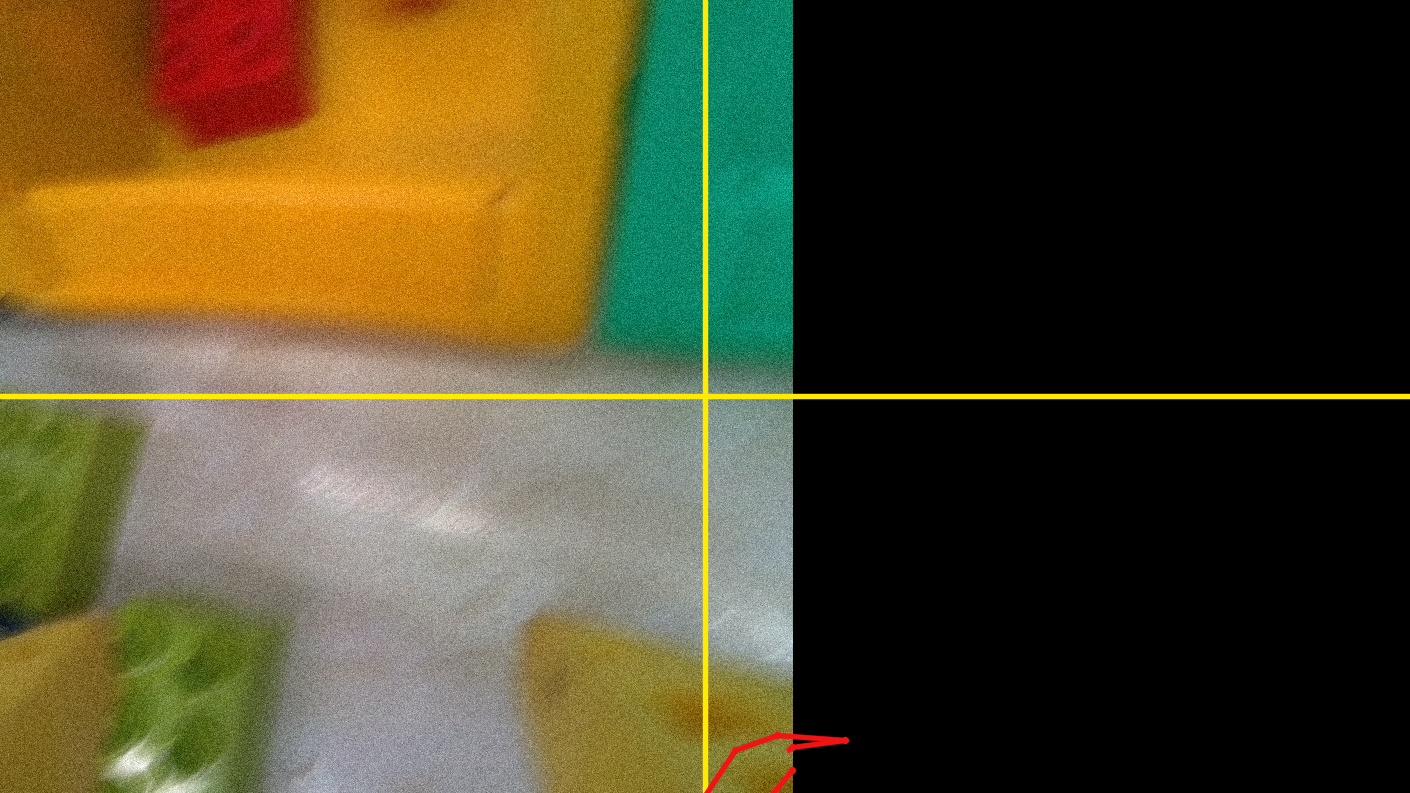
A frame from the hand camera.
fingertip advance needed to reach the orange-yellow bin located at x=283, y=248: 4.6 cm
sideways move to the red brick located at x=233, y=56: 1.8 cm left
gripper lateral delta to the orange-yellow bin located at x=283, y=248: 0.6 cm left
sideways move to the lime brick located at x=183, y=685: 2.6 cm left
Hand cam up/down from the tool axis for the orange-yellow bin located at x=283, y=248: up
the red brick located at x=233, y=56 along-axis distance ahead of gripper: 9.3 cm
